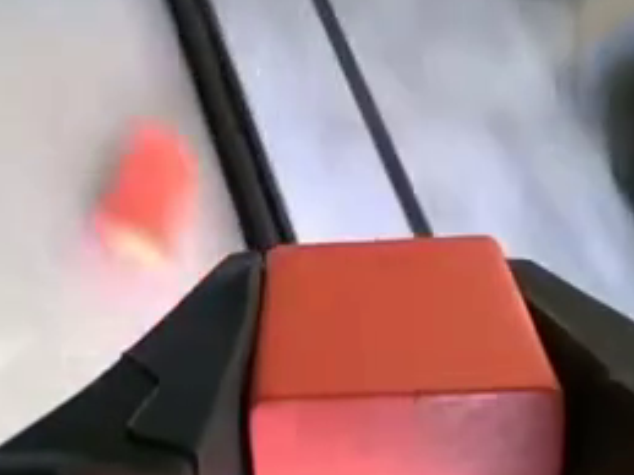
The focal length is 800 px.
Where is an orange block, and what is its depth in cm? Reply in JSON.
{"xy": [407, 395], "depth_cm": 7.4}
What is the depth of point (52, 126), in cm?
36.5
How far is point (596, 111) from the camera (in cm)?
288.2
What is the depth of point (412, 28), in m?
2.335
